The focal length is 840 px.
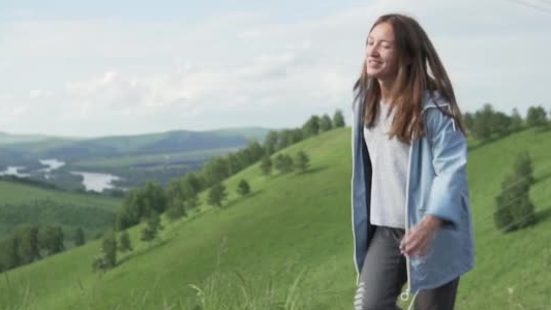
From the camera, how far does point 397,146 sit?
377 cm

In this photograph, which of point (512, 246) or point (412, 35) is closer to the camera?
point (412, 35)

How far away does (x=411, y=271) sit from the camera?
12.0 feet

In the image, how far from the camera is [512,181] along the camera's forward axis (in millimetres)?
78103

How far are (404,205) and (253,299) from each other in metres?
0.95

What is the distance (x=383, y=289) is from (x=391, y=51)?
1074 millimetres

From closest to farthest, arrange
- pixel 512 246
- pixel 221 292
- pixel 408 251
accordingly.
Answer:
pixel 408 251 → pixel 221 292 → pixel 512 246

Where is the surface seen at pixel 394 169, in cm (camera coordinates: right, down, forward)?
(54, 7, 377)

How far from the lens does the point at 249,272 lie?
4.41 meters

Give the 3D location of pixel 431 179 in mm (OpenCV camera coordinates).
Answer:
(679, 106, 3642)

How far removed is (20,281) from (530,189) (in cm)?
7925

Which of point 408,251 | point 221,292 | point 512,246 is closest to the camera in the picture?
point 408,251

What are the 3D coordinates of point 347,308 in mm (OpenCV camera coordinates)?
(406, 860, 4695)

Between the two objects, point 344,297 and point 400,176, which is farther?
point 344,297

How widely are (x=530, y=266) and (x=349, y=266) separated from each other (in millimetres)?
15802

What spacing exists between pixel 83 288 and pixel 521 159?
7945 cm

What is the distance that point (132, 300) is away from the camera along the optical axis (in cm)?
413

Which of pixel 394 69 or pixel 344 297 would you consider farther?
pixel 344 297

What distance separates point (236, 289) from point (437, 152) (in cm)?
131

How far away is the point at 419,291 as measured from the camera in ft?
12.3

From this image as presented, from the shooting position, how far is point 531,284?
59.8 meters

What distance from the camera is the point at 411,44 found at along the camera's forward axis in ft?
12.5

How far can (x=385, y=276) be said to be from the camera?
12.1ft
